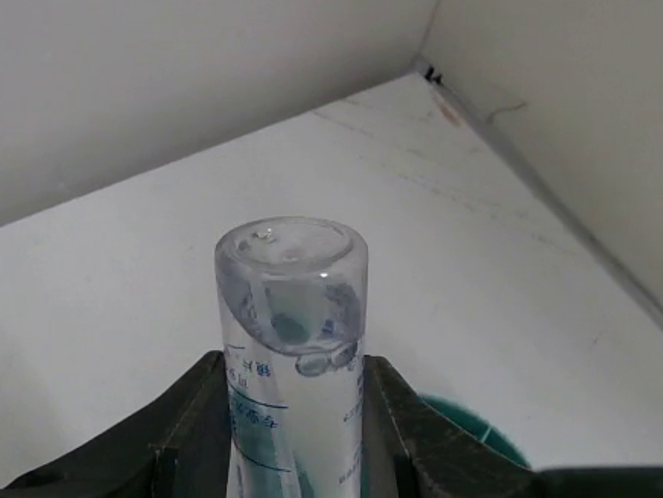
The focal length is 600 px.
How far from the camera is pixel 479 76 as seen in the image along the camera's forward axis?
0.581 m

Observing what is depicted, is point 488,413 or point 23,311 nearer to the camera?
point 23,311

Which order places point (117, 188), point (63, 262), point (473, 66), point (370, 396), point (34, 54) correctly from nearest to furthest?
1. point (370, 396)
2. point (34, 54)
3. point (63, 262)
4. point (117, 188)
5. point (473, 66)

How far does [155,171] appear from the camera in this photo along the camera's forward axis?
1.474ft

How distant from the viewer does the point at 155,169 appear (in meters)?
0.449

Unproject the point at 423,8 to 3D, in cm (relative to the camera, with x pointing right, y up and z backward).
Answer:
(8.6, 22.5, -58.1)

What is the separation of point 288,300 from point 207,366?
1.21 inches

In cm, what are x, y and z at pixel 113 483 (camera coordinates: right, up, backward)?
(-2.6, -2.8, -6.8)

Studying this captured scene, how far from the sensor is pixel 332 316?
0.119 m

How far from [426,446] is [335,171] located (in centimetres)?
41.7

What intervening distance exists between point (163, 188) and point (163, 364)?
14.0 centimetres

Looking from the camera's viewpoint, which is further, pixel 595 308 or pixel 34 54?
pixel 595 308

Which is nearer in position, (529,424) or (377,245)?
(529,424)

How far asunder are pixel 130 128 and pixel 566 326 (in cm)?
36.7

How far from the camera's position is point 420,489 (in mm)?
66

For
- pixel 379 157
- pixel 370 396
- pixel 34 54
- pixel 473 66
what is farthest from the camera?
pixel 473 66

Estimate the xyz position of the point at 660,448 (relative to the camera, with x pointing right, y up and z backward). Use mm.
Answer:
(239, -144, -420)

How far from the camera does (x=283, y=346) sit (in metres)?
0.116

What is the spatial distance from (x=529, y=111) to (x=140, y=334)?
0.391 metres

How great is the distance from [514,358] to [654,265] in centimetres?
17.1

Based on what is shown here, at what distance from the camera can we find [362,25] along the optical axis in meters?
0.542

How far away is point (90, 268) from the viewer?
1.286 ft

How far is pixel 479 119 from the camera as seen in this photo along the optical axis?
0.593 metres
